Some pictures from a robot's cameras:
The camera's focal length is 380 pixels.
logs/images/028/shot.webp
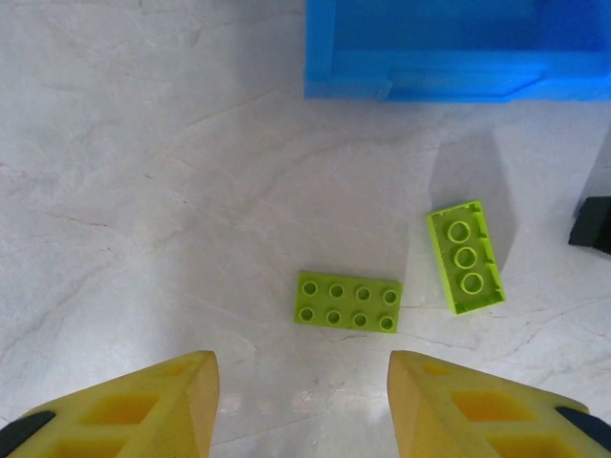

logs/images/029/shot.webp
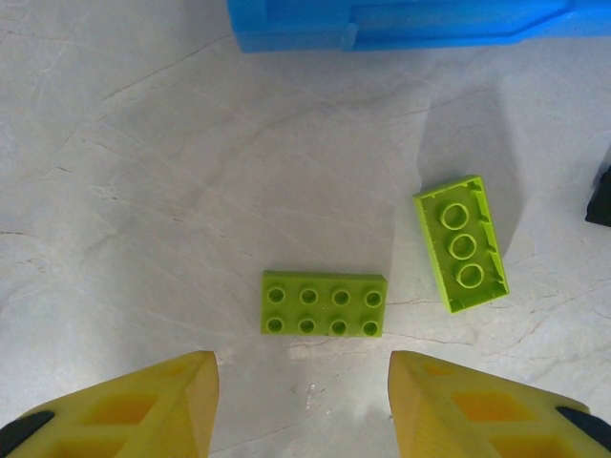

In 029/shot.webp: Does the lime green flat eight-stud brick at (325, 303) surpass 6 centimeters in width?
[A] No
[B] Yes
A
